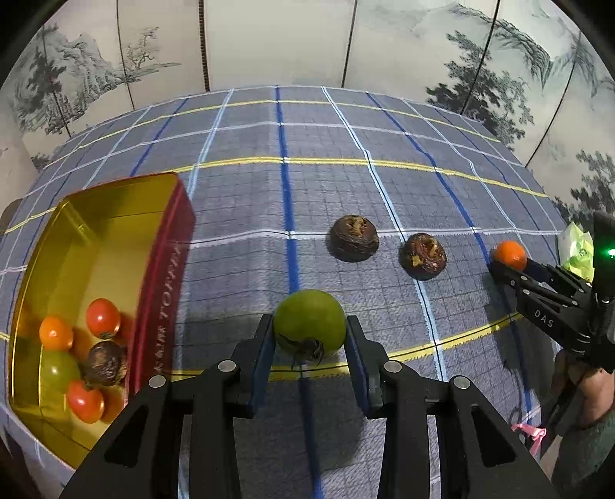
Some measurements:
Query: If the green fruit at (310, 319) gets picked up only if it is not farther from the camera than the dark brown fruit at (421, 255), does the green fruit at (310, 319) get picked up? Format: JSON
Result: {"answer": "yes"}
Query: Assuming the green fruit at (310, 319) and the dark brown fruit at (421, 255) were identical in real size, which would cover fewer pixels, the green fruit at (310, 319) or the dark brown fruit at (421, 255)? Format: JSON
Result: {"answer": "the dark brown fruit"}
